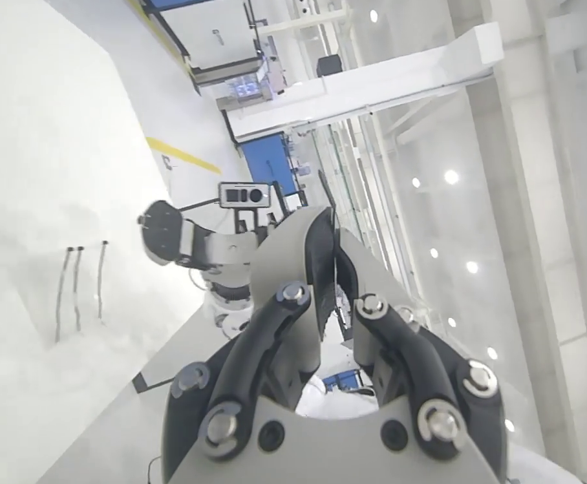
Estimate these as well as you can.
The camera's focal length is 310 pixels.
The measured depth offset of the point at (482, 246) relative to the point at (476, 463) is 3062 millimeters.
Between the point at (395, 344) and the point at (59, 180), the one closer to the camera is the point at (395, 344).
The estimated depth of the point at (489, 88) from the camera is 2376 millimeters.
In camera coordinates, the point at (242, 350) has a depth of 78 millimeters.
